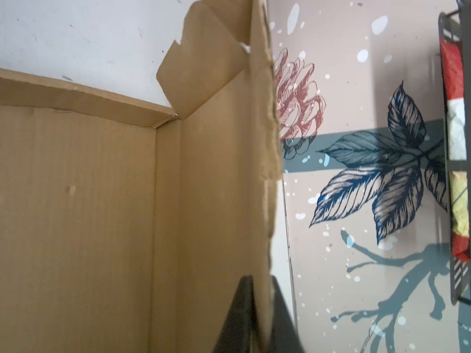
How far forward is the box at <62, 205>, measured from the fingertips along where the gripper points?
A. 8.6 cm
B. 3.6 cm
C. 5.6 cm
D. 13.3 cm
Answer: A. 8.6 cm
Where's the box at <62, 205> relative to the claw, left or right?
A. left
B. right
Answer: A. left
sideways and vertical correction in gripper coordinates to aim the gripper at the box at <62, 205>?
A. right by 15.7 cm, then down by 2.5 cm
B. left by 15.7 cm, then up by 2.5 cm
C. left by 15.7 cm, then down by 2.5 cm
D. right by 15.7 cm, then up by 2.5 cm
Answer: C. left by 15.7 cm, then down by 2.5 cm
